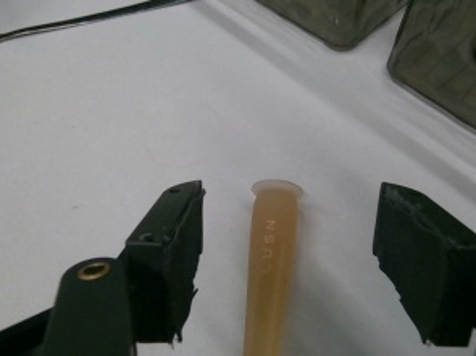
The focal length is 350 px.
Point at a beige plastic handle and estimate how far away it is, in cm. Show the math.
Location: (275, 208)
Edge pixels: (249, 276), (291, 278)
Size in pixels = sqrt((291 - 249)**2 + (278 - 276)**2) = 42 px
True size ~ 1.5 cm
Distance = focal length * true size / size in pixels = 350 * 1.5 / 42 = 12.5 cm
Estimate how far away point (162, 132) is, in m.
0.174
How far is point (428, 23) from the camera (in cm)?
14.1
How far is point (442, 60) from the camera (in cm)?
14.7
